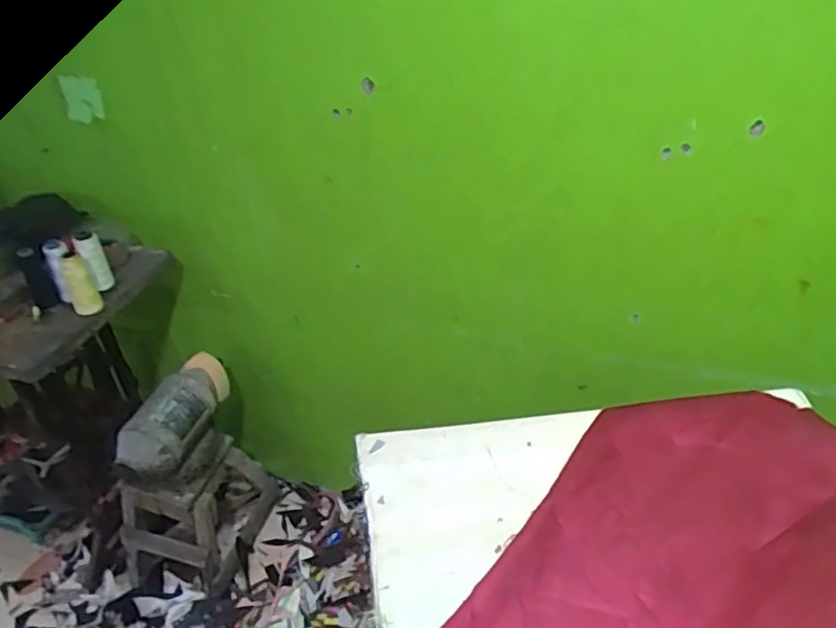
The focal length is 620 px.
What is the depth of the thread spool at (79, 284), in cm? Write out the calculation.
Endpoints: (67, 253), (92, 315)
Physical size ~ 11.4 cm
Size in pixels = sqrt((92 - 67)**2 + (315 - 253)**2) = 67 px
Depth = focal length * physical size / size in pixels = 620 * 11.4 / 67 = 105.5 cm
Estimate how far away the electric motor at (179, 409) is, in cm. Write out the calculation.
Endpoints: (223, 364), (123, 479)
Physical size ~ 30.4 cm
Size in pixels = sqrt((223 - 123)**2 + (479 - 364)**2) = 152 px
Depth = focal length * physical size / size in pixels = 620 * 30.4 / 152 = 124.0 cm
